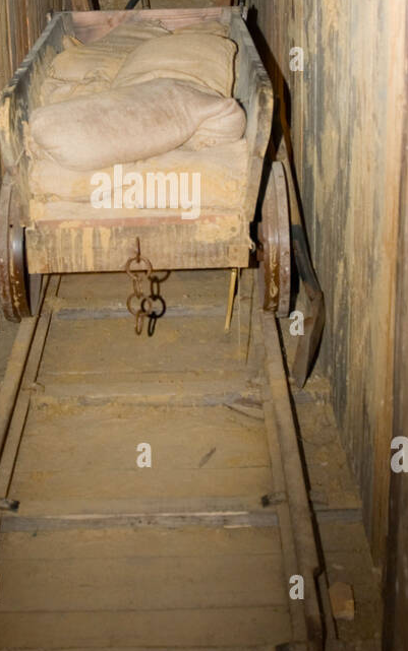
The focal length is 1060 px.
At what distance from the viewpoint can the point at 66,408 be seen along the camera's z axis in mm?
5310

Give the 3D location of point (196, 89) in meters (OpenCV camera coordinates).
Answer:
(-0.03, -1.12, 4.98)

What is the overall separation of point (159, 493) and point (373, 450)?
1021 mm

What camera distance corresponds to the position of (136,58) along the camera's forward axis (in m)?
5.83

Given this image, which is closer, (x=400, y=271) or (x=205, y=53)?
(x=400, y=271)

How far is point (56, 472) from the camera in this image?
4821 mm

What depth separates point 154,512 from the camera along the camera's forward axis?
447 cm

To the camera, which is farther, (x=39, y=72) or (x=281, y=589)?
(x=39, y=72)

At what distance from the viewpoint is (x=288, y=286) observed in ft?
16.4

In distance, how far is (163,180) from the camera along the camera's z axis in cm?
461

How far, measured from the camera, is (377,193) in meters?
3.88

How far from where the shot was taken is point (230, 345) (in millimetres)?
5865

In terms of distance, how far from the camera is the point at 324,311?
5.32m

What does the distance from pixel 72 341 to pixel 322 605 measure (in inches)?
99.1

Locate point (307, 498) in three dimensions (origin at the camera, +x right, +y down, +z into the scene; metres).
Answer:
(0.42, 0.70, 4.41)

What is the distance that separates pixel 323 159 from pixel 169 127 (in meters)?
1.14

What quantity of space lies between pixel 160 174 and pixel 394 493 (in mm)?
2014

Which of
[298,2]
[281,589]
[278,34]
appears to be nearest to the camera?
[281,589]

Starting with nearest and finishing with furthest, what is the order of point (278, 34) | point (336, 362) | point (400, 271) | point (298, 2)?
point (400, 271) → point (336, 362) → point (298, 2) → point (278, 34)

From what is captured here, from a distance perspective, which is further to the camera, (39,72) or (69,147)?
(39,72)

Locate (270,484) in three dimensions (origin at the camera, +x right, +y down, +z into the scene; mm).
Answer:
(284, 688, 4707)

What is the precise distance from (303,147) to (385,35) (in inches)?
111

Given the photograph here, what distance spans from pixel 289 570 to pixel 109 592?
2.26ft
